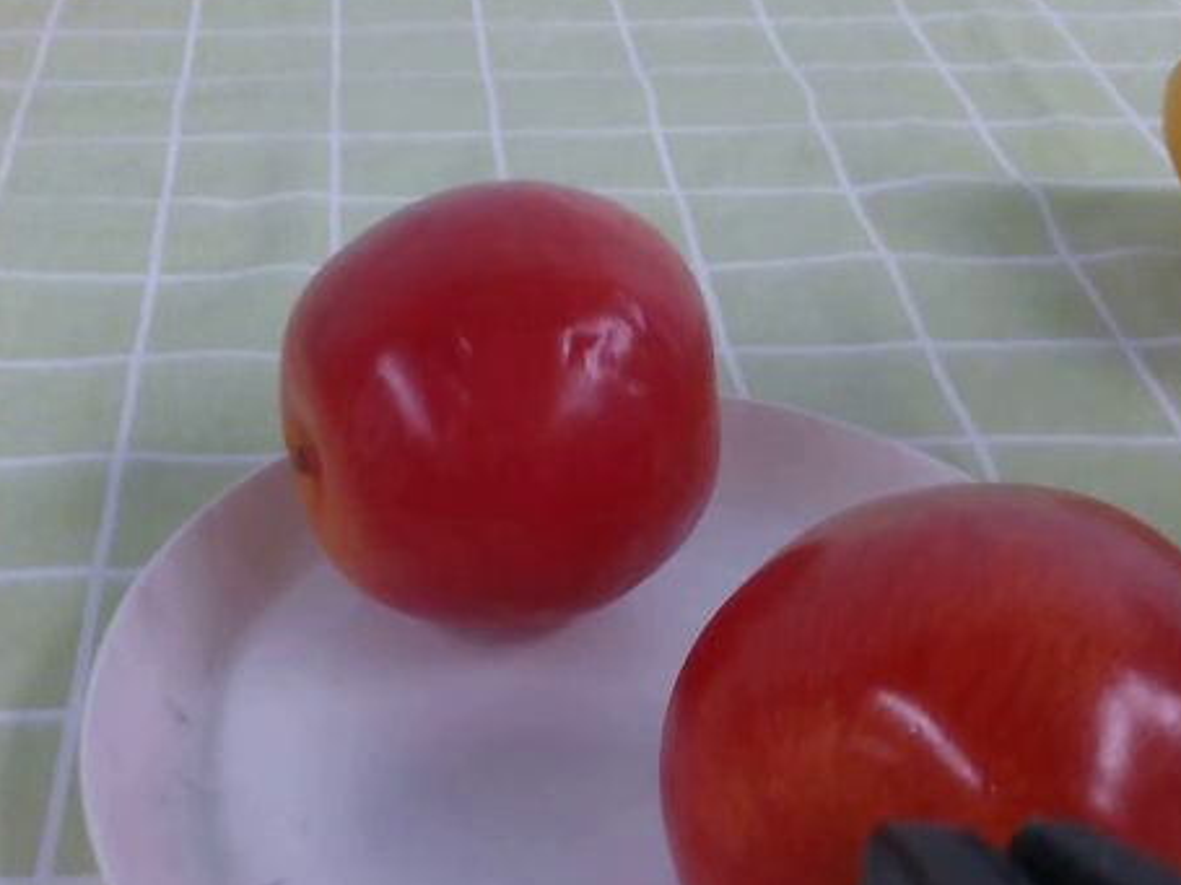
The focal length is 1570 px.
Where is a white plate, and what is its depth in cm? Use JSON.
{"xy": [375, 826], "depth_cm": 27.1}
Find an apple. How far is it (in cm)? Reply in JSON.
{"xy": [502, 385], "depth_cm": 24.5}
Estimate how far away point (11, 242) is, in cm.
42.8
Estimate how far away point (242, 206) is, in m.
0.442
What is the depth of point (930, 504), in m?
0.208
